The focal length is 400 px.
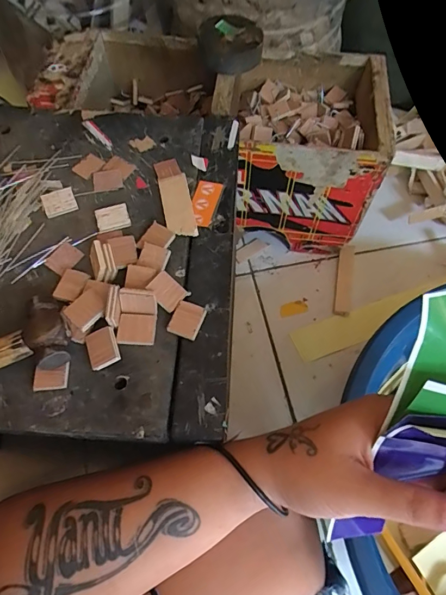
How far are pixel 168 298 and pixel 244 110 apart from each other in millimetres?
331

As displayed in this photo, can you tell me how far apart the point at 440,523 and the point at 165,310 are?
193mm

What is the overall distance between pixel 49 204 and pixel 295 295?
315 mm

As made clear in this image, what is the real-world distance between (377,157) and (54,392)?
1.170 ft

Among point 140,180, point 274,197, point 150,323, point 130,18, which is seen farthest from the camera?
point 130,18

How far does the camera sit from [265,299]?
0.519 metres

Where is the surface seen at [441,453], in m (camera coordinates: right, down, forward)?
(0.111, 0.079, 0.205)

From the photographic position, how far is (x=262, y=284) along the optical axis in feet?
1.743

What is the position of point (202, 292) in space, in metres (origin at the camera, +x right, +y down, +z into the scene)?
(-0.015, -0.004, 0.290)

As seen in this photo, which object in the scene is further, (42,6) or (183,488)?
(42,6)

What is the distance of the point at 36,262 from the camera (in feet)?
0.978

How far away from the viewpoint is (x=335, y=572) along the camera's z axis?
0.312m

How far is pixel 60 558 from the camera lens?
22.7 cm

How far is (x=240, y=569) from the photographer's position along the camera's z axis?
26.1 cm

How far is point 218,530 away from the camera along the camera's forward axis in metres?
0.241

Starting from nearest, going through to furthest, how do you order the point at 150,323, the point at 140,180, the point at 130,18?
1. the point at 150,323
2. the point at 140,180
3. the point at 130,18

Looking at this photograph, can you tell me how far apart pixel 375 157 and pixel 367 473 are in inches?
12.14

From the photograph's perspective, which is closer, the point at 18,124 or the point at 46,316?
the point at 46,316

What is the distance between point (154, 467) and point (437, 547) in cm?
26.8

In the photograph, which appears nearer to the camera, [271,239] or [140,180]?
[140,180]

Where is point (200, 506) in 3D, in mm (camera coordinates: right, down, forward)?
(-13, 122, 234)

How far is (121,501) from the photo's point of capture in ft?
0.786

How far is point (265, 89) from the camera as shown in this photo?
0.498m
